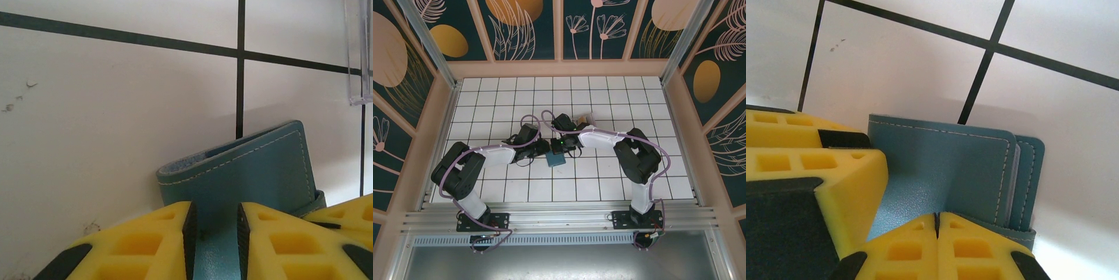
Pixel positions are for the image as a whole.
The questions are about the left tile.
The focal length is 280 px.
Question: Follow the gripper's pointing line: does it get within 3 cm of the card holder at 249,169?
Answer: Yes.

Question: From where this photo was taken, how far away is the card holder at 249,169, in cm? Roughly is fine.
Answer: Around 11 cm.

